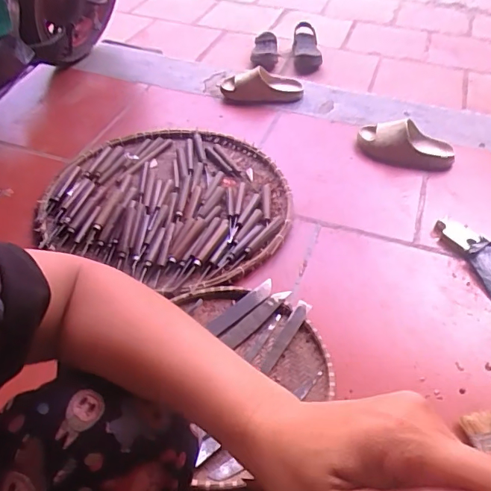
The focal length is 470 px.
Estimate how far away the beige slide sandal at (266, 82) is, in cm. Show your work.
Edge pixels: (219, 85), (302, 84)
Real size ~ 23.6 cm
Size in the image = sqrt((302 - 219)**2 + (85 - 84)**2) = 83 px
Depth = focal length * real size / size in the image = 470 * 23.6 / 83 = 133.6 cm
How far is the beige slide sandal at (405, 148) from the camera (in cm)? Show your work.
Edge pixels: (357, 133), (454, 152)
Real size ~ 24.6 cm
Size in the image = sqrt((454 - 357)**2 + (152 - 133)**2) = 99 px
Depth = focal length * real size / size in the image = 470 * 24.6 / 99 = 116.8 cm
